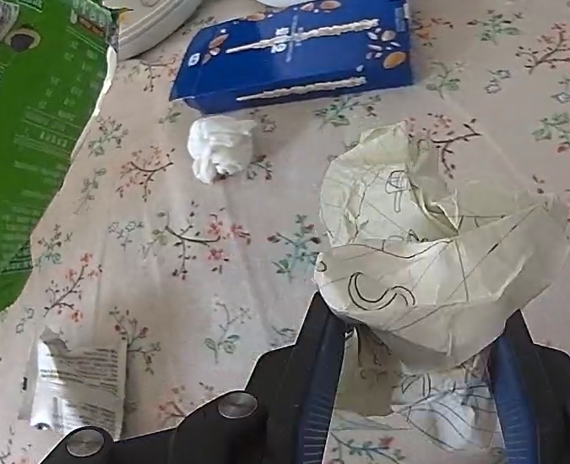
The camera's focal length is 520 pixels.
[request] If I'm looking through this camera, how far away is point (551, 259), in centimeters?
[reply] 10.7
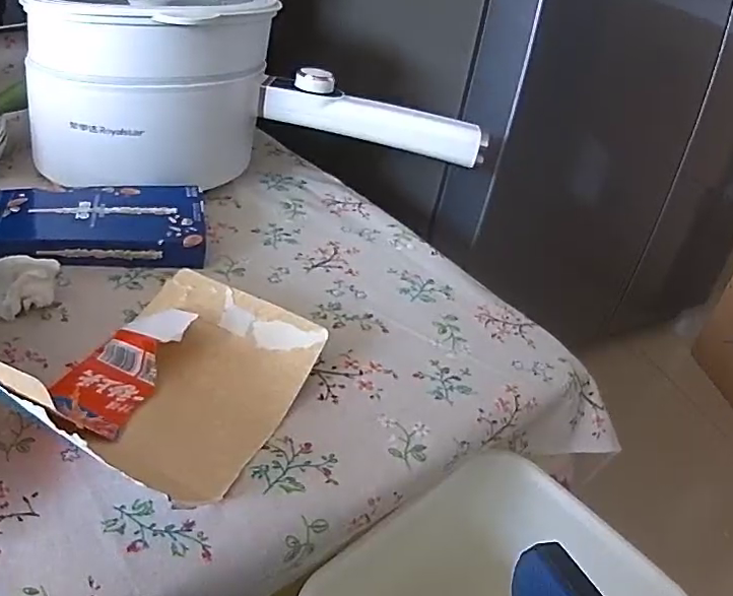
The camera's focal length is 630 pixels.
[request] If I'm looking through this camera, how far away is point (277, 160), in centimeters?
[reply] 65.4
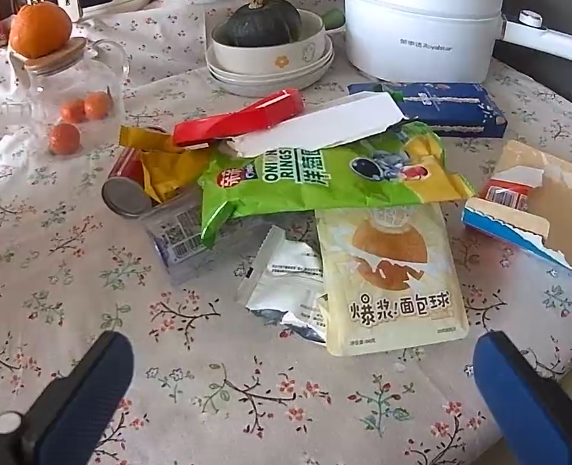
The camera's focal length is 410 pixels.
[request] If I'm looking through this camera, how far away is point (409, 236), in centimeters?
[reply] 26.6
